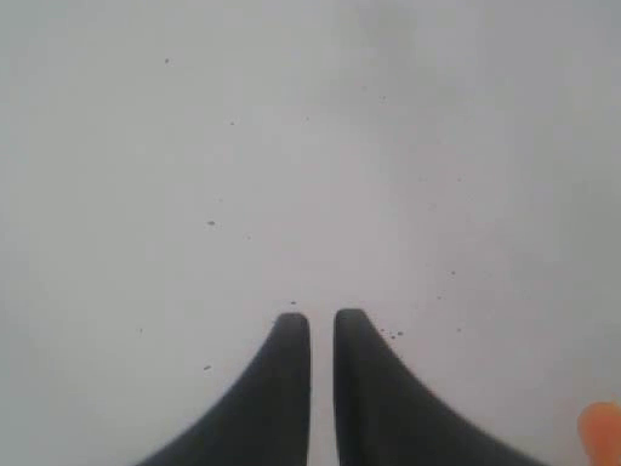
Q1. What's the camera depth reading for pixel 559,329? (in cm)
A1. 71.4 cm.

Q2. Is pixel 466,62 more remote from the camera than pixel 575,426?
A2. No.

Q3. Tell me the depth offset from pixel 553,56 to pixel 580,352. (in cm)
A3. 10.4 cm.

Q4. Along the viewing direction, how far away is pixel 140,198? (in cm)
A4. 59.3 cm.

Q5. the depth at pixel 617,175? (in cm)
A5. 67.1 cm.

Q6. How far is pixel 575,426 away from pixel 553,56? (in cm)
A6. 45.7 cm.

